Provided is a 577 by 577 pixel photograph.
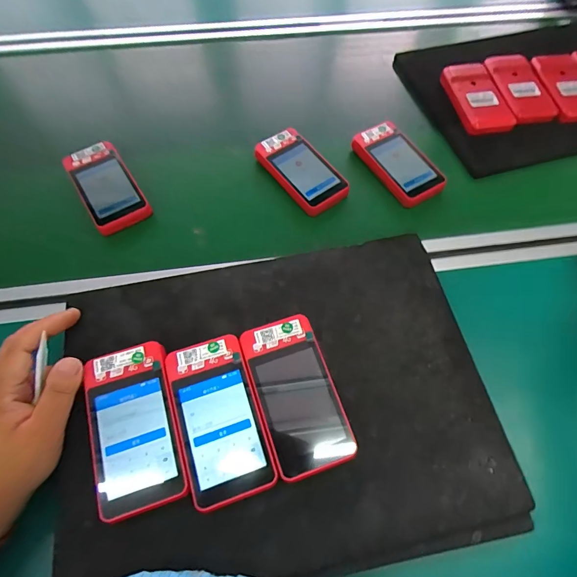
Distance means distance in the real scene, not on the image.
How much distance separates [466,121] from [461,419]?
388 mm

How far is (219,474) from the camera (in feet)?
0.865

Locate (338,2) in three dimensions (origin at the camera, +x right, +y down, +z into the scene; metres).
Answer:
(0.237, -1.365, 1.727)

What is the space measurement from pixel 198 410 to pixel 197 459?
34 mm

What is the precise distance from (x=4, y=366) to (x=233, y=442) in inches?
7.22

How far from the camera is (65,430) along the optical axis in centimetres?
27.6

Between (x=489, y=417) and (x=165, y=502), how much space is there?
0.852 feet

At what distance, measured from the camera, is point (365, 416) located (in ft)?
0.964

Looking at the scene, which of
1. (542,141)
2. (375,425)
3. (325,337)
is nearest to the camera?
(375,425)

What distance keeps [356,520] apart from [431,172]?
381 mm

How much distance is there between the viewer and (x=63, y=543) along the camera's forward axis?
25.8 centimetres

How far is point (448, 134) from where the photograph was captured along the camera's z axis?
480mm

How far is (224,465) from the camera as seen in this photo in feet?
0.872

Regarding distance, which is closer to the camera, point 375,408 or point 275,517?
point 275,517

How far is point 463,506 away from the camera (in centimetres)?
27.0

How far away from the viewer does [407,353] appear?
1.048ft

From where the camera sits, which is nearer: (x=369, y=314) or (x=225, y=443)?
(x=225, y=443)

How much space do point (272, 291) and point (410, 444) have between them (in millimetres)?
174

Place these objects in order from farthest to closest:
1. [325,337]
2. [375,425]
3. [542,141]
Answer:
[542,141], [325,337], [375,425]

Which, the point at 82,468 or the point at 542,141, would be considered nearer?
the point at 82,468

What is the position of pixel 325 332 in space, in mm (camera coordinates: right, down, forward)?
(34, 40, 330)

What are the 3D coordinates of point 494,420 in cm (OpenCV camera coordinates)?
(17.0, 10.9, 29.8)

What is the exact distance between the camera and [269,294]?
342 millimetres
